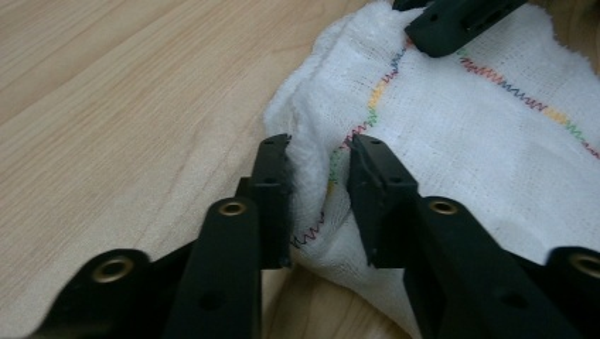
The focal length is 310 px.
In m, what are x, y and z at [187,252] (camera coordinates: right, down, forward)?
(-0.025, 0.019, 0.069)

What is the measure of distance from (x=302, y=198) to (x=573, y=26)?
169 mm

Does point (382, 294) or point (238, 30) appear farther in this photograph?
point (238, 30)

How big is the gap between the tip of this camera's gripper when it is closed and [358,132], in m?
0.02

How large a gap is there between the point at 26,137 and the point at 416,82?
5.62 inches

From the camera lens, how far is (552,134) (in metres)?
0.11

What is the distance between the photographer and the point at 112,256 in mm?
61

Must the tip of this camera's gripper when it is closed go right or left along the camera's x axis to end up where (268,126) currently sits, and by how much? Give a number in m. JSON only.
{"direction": "left", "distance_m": 0.022}

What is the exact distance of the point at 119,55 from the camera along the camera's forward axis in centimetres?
12.7

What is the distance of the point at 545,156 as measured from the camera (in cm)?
10.4

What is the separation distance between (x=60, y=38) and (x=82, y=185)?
7.0 centimetres

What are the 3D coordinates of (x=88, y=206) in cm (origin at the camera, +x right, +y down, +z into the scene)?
(-7.0, 1.3, 10.1)

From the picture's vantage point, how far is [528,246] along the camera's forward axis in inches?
3.49

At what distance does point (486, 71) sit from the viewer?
12.0 centimetres

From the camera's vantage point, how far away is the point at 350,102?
0.349 ft

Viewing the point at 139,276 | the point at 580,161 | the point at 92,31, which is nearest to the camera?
the point at 139,276

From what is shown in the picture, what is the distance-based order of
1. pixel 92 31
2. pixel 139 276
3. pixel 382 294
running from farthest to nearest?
pixel 92 31 → pixel 382 294 → pixel 139 276

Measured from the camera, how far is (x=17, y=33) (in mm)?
127

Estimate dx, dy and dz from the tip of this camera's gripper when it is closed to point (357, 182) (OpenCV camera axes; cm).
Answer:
(0.6, -0.3, -2.5)

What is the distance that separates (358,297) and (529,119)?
90 millimetres

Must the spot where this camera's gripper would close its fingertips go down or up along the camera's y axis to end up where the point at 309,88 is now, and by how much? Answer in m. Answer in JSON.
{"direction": "up", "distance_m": 0.035}

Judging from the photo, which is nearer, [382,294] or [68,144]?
[382,294]

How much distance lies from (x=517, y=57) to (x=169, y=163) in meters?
0.14

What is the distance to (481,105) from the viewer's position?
11.1cm

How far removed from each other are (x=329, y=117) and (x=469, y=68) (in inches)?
2.53

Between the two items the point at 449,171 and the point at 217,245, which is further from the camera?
the point at 449,171

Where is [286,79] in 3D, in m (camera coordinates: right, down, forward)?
(-0.005, -0.036, 0.122)
